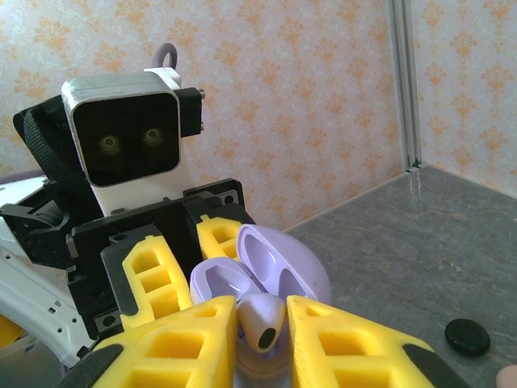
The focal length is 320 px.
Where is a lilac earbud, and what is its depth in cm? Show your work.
Location: (259, 319)
Edges: (260, 294), (264, 352)
Span in pixels = sqrt((264 - 260)^2 + (352 - 294)^2) = 58 px
True span ≈ 1.6 cm
Depth = focal length * true span / span in pixels = 320 * 1.6 / 58 = 8.8 cm
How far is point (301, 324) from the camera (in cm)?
7.2
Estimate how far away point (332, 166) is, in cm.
82.5
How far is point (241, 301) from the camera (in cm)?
9.3
